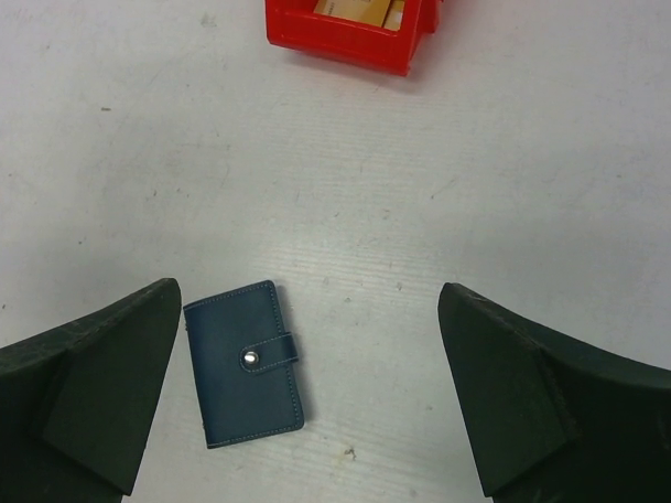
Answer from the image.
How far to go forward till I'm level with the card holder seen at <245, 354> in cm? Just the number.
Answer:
5.1
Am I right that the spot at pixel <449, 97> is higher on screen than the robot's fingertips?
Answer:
yes
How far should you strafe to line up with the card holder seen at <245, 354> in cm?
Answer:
left: 4.8
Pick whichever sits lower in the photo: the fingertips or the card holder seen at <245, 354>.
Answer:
the card holder seen at <245, 354>
